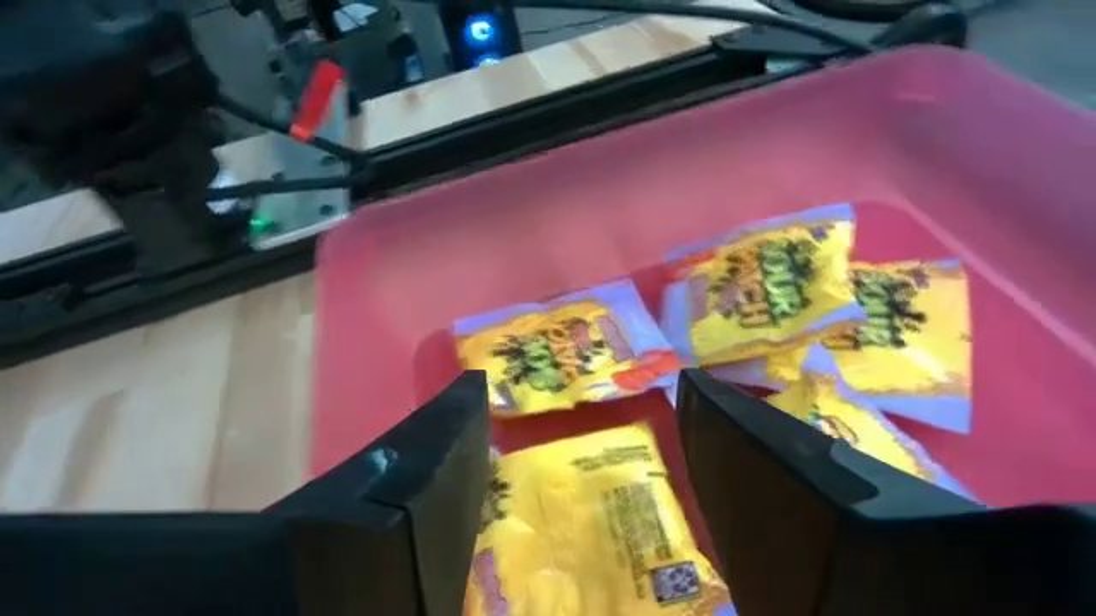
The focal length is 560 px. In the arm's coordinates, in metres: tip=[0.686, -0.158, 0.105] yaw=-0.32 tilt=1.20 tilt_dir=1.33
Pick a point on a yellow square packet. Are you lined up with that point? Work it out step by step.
Yellow square packet: at (591, 515)
Spot straight below the gripper: (635, 581)
Gap right in the image: about -0.009 m
Gap up in the image: about 0.010 m
Image right, in the arm's axes = (cos(yaw), sin(yaw)) = (cos(-0.32), sin(-0.32)) = (0.949, -0.315)
Image up, in the arm's axes = (-sin(yaw), cos(yaw)) = (0.315, 0.949)
Move = gap right * image right + gap up * image up = -0.009 * (0.949, -0.315) + 0.010 * (0.315, 0.949) = (-0.005, 0.012) m
Target = tip + move = (0.686, -0.158) + (-0.005, 0.012) = (0.681, -0.146) m
Distance to move = sqrt((-0.005)^2 + 0.012^2) = 0.013 m
Lined up (within 0.02 m)? 0.013 < 0.02, so yes
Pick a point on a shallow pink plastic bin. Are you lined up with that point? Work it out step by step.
Shallow pink plastic bin: at (959, 120)
Spot straight below the gripper: (635, 581)
Gap right in the image: about 0.147 m
Gap up in the image: about 0.138 m
Image right, in the arm's axes = (cos(yaw), sin(yaw)) = (cos(-0.32), sin(-0.32)) = (0.949, -0.315)
Image up, in the arm's axes = (-sin(yaw), cos(yaw)) = (0.315, 0.949)
Move = gap right * image right + gap up * image up = 0.147 * (0.949, -0.315) + 0.138 * (0.315, 0.949) = (0.183, 0.085) m
Target = tip + move = (0.686, -0.158) + (0.183, 0.085) = (0.869, -0.073) m
Distance to move = sqrt(0.183^2 + 0.085^2) = 0.202 m
Lined up (within 0.02 m)? 0.202 >= 0.02, so no
